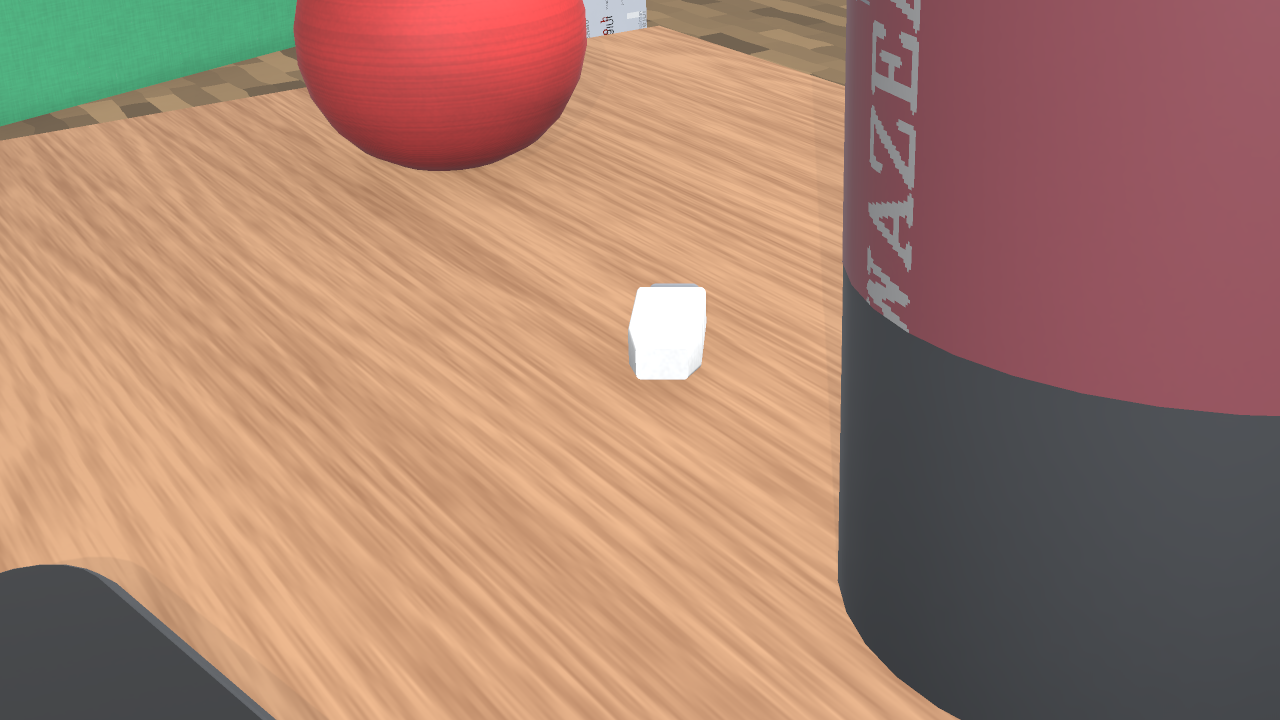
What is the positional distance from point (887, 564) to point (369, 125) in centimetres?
18.2

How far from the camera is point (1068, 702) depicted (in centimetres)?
15.7

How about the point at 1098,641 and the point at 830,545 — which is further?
the point at 830,545

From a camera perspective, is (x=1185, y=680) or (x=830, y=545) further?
(x=830, y=545)

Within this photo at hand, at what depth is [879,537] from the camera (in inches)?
6.75

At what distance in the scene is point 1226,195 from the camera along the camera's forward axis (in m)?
0.132

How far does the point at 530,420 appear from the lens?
0.765ft

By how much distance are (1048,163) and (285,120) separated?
0.274 meters

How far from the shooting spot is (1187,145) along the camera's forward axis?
0.131 metres

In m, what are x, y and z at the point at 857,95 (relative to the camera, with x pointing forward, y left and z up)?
(0.160, -0.021, 0.026)

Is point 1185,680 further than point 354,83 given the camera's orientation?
No

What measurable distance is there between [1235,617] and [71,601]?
12.0 cm

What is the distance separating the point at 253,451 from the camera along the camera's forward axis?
227 mm

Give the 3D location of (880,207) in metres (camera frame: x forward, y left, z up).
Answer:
(0.158, -0.023, 0.015)

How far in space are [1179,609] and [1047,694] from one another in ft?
0.055

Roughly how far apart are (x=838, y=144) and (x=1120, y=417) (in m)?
0.212

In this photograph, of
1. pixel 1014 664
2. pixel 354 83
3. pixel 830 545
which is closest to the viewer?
pixel 1014 664

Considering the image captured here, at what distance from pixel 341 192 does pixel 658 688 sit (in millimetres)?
183

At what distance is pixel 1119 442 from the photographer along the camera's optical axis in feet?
0.472

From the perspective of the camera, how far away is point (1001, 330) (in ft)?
0.482

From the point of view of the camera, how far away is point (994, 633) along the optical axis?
159 millimetres

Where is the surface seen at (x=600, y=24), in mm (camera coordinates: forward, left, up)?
(2507, 61, 516)

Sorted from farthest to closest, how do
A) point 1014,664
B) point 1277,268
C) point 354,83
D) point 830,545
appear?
point 354,83, point 830,545, point 1014,664, point 1277,268
